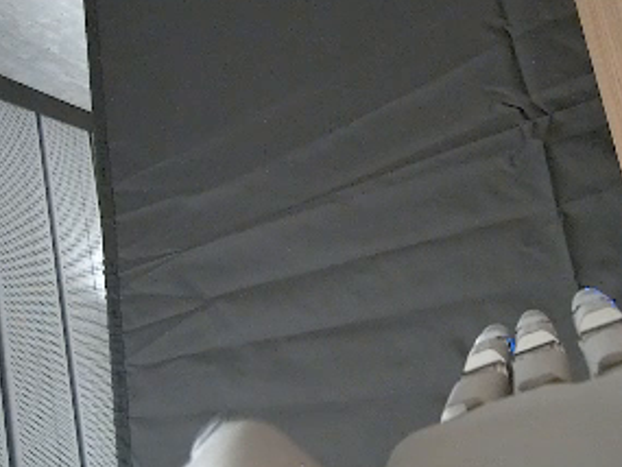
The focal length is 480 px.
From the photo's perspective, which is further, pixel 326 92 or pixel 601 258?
pixel 326 92

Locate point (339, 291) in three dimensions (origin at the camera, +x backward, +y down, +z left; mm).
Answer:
(-726, 81, -47)

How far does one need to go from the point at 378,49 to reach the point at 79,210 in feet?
4.742

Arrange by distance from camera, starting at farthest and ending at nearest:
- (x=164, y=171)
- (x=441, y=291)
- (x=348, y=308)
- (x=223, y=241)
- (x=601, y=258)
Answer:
1. (x=164, y=171)
2. (x=223, y=241)
3. (x=348, y=308)
4. (x=441, y=291)
5. (x=601, y=258)

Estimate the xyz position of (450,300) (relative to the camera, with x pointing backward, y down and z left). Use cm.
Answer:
(-63.3, 8.4, -19.2)

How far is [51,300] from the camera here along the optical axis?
5.524ft

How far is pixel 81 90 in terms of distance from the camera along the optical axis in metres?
1.884

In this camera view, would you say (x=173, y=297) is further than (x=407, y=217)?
Yes

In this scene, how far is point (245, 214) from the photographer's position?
2.706 ft

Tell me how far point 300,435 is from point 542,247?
0.436 metres

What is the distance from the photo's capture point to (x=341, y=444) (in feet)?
2.287

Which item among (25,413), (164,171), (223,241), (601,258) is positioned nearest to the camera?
(601,258)

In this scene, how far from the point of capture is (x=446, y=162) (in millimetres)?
647

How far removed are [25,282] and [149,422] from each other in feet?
3.149

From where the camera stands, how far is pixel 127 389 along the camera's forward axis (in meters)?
0.890

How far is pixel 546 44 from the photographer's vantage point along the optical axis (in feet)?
1.909

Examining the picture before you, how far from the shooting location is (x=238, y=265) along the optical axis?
0.820 metres

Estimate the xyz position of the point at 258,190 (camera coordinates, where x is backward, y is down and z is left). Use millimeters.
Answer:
(-816, -61, 75)

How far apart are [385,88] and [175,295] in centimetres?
47.0

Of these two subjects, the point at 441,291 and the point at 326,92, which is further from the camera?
the point at 326,92

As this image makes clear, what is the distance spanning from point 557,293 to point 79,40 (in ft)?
5.171

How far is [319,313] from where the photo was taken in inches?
29.15

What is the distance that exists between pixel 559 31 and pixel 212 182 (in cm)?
57.6
